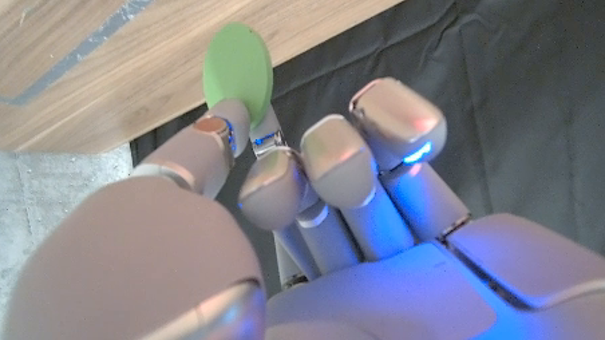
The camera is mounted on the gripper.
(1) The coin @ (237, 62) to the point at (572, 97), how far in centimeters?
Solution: 50.1 centimeters.
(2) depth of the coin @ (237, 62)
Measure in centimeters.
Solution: 14.1 centimeters.
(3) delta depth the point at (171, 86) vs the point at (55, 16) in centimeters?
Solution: 21.2 centimeters.
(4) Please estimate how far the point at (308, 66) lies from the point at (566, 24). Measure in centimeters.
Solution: 38.5 centimeters.
